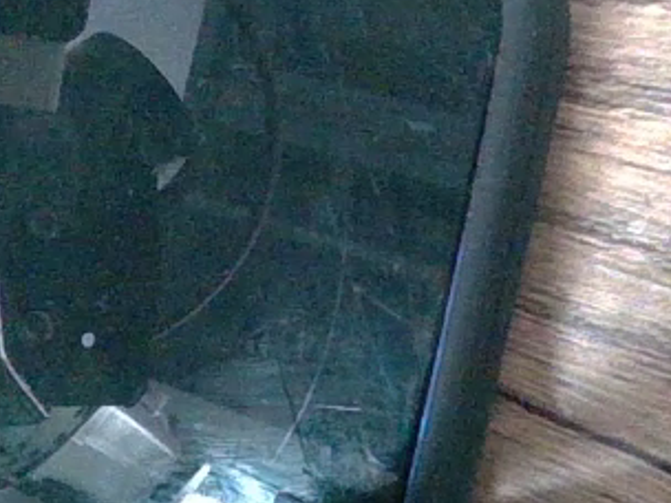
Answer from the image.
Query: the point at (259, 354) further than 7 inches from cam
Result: No.
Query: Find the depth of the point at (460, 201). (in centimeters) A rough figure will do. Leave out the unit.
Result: 8
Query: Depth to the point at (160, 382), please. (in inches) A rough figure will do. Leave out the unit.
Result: 4
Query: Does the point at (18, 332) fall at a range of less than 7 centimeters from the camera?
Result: No.
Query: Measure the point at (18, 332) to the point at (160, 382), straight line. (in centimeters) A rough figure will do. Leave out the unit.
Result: 3
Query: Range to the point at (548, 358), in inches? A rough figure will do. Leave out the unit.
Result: 4
